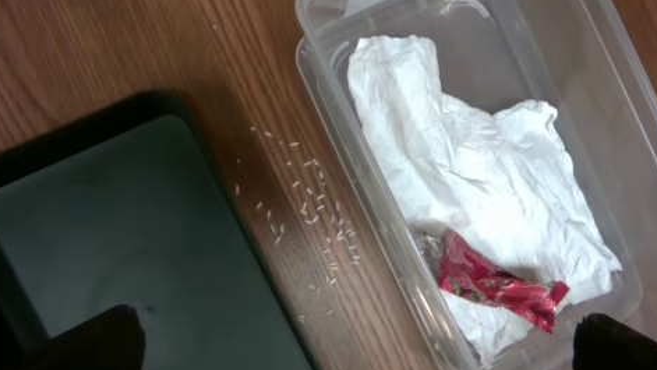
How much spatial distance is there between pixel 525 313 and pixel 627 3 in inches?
11.47

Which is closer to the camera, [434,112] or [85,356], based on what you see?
[85,356]

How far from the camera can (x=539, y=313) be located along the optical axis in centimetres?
34.3

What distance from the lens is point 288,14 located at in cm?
35.4

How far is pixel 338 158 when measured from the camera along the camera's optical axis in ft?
1.171

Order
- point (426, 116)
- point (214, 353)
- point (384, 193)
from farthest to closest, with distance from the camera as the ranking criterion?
point (214, 353) > point (426, 116) > point (384, 193)

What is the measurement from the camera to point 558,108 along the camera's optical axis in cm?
36.3

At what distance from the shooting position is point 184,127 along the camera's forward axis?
34.3cm

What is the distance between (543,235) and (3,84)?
41.7cm

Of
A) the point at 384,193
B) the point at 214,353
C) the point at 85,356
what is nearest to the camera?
the point at 85,356

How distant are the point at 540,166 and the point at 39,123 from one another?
0.378m

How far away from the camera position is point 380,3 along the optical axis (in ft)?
1.105

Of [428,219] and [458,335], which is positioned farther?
[428,219]

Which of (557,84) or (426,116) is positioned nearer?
(426,116)

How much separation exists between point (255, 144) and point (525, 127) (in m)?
0.213

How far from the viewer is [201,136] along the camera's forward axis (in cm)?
34.7

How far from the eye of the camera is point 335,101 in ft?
0.896

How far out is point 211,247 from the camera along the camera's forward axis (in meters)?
0.345

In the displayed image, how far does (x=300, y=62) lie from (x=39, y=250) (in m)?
0.232

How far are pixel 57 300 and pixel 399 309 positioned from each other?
0.250 meters

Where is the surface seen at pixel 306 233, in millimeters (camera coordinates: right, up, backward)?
(-17, -37, -354)

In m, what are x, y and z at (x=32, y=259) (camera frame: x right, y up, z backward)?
(-0.208, -0.052, -0.335)

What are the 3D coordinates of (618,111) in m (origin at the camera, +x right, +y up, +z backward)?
(0.205, 0.052, -0.303)
